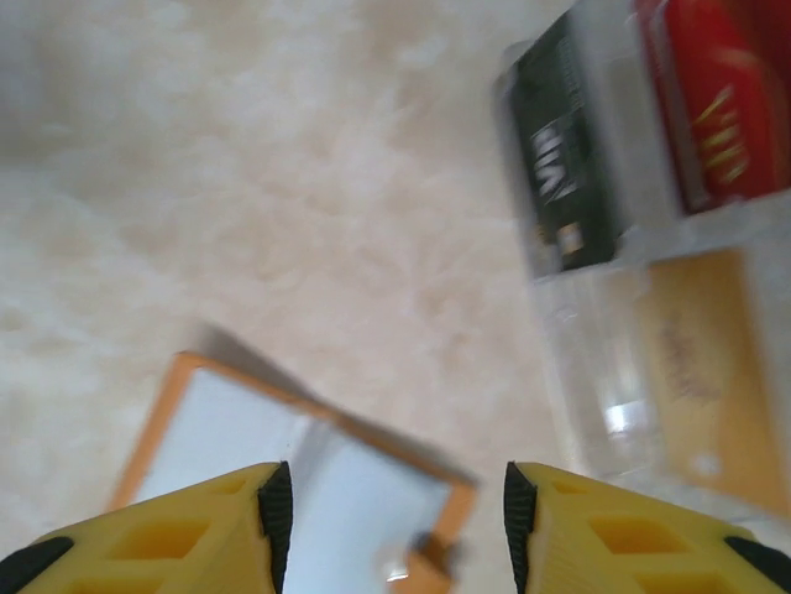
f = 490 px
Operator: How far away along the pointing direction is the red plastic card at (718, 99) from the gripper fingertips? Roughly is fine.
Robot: roughly 10 cm
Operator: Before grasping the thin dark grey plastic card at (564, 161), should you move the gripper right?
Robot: yes
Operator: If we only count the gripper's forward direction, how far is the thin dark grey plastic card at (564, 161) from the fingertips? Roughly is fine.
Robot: roughly 13 cm
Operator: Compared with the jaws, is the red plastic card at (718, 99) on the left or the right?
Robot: right
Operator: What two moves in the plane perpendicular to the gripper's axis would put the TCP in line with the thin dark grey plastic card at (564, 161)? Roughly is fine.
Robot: right 7 cm, up 4 cm
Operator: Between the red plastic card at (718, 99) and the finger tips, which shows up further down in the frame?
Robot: the finger tips
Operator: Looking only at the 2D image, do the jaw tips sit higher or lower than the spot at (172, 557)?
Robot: higher
